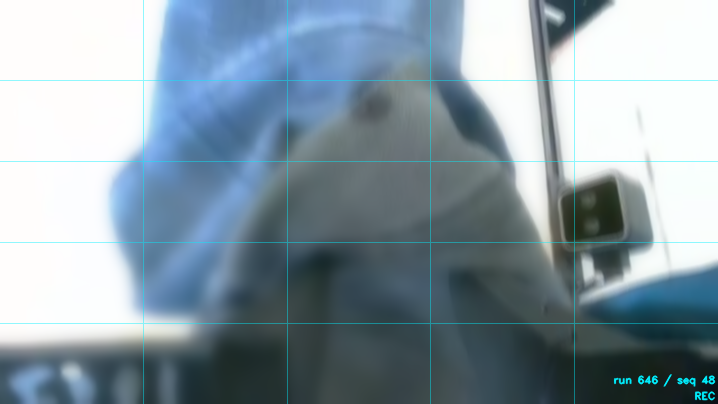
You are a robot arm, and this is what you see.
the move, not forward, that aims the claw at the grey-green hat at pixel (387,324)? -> Left: 2 mm, down: 15 mm.
